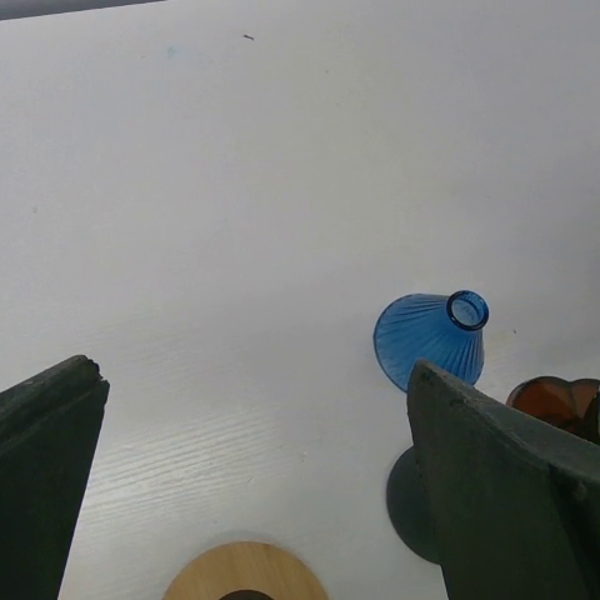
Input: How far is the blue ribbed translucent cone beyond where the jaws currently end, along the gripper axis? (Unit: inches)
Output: 6.4 in
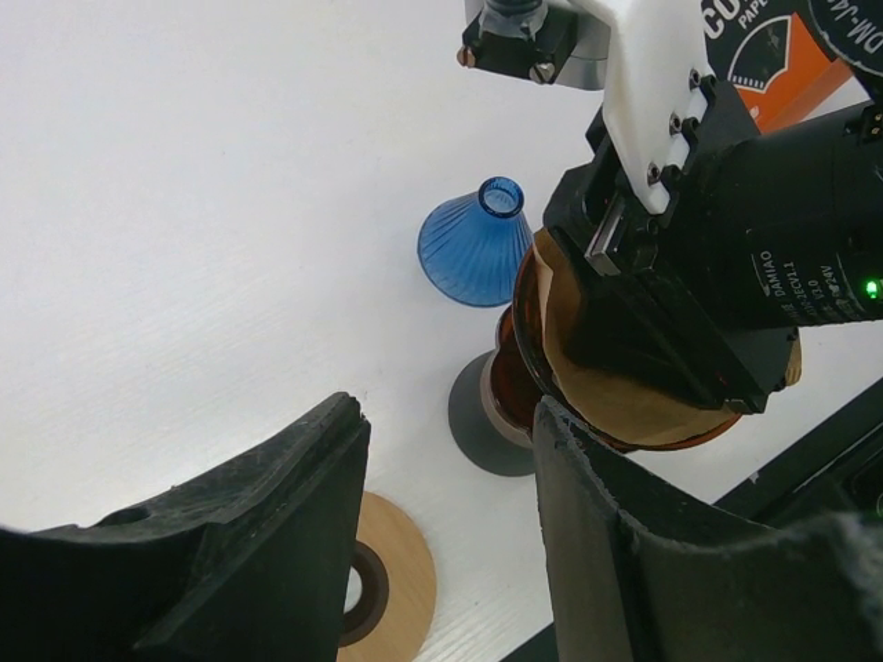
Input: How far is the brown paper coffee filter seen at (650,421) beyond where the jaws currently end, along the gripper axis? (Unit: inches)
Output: 1.1 in
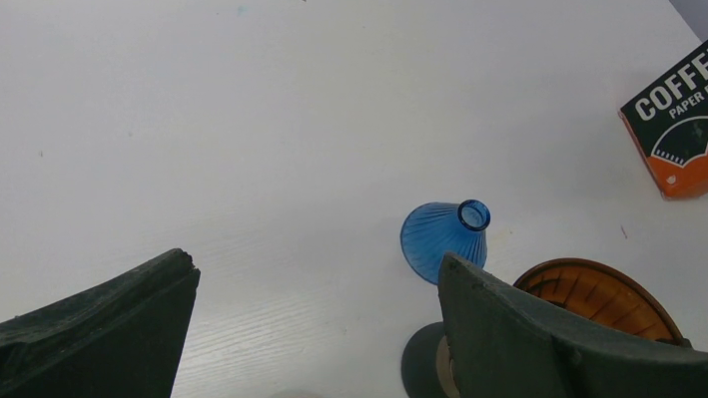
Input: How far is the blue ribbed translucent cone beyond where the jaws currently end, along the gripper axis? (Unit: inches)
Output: 6.5 in
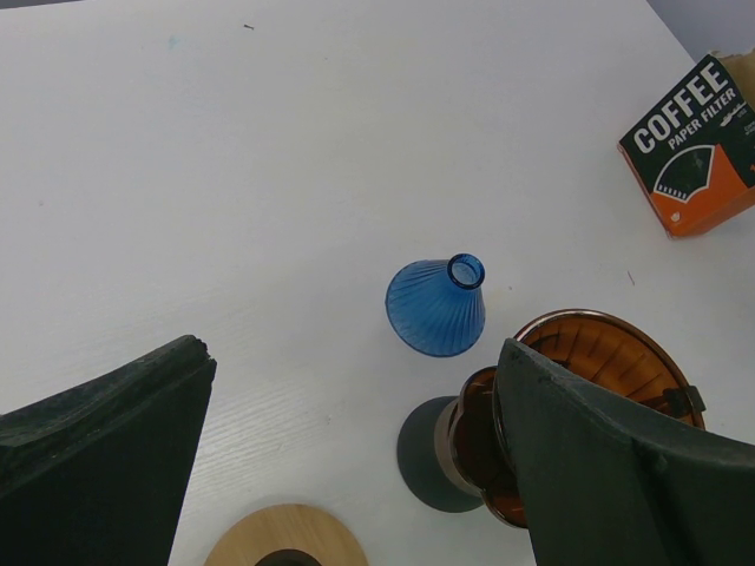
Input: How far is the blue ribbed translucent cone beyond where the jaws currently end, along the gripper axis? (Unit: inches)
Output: 7.0 in
